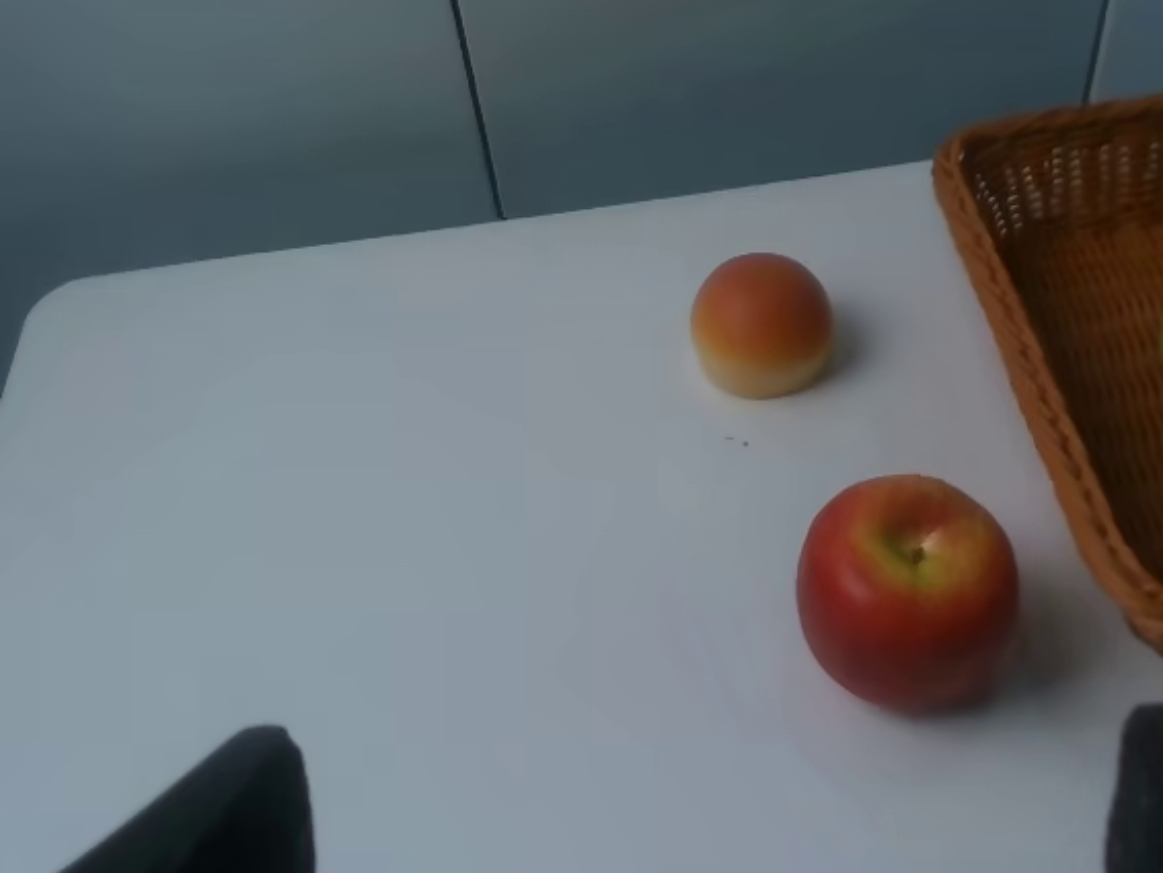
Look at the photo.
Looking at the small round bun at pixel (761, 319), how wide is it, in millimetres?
65 mm.
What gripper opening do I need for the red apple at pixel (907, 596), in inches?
3.1 in.
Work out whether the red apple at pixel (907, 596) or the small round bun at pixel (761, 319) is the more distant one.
The small round bun.
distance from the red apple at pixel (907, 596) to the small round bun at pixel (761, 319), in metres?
0.174 m.
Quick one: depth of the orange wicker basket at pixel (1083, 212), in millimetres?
632 mm.
